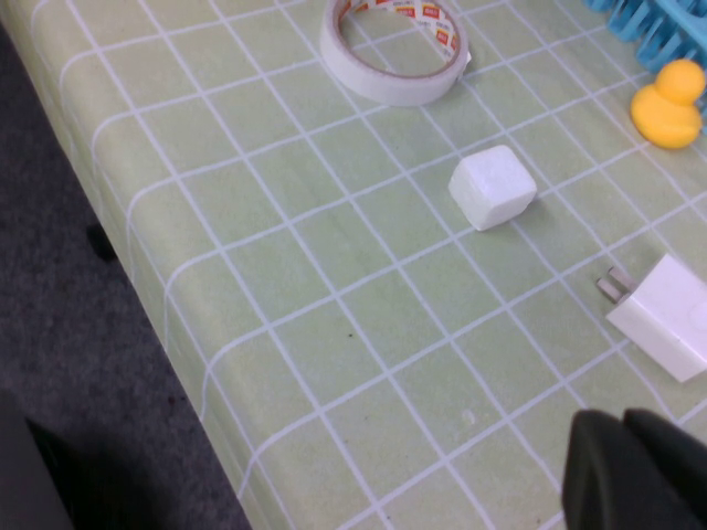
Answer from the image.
When you look at this picture and think about how far things are from the camera, which would you say is nearer, the point at column 182, row 96 or the point at column 357, row 473? Tell me briefly. the point at column 357, row 473
distance camera the point at column 213, row 275
Use cm. Answer in a sentence. That's 33.7 cm.
Is the distance from the camera to the point at column 396, row 92 greater than the distance to the point at column 477, row 18? No.
